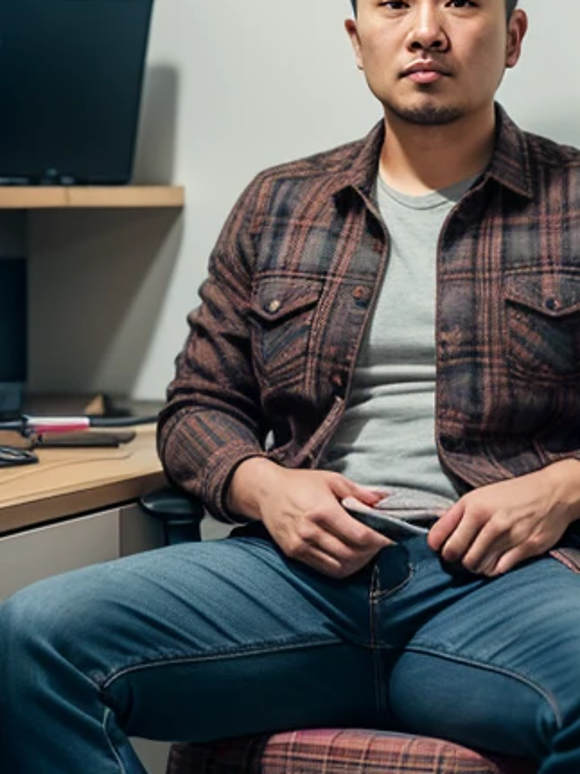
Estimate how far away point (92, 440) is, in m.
1.812
